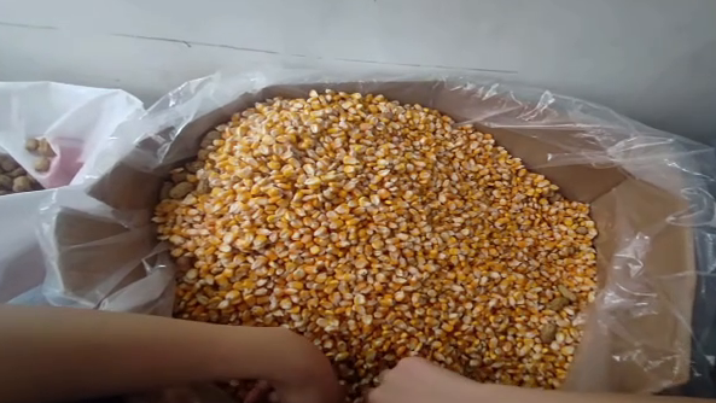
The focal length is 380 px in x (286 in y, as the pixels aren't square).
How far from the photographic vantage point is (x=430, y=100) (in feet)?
1.359

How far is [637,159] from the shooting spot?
33.2 centimetres

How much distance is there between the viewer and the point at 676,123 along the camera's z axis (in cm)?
41.7

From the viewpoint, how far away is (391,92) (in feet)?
1.298

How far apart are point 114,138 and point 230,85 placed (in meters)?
0.116

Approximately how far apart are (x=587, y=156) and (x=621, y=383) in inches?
10.17

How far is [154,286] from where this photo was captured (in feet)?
0.956

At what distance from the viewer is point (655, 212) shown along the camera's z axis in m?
0.317

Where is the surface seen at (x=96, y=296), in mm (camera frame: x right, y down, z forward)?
(-171, 83, 261)

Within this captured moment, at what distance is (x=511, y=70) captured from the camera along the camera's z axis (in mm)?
384

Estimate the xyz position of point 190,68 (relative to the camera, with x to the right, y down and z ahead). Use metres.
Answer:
(-0.201, -0.215, 0.468)

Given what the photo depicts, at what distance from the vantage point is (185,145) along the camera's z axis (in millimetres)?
336

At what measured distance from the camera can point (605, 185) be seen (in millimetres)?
409

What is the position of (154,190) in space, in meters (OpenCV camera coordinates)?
(-0.179, -0.014, 0.347)

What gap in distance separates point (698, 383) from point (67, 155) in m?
0.647
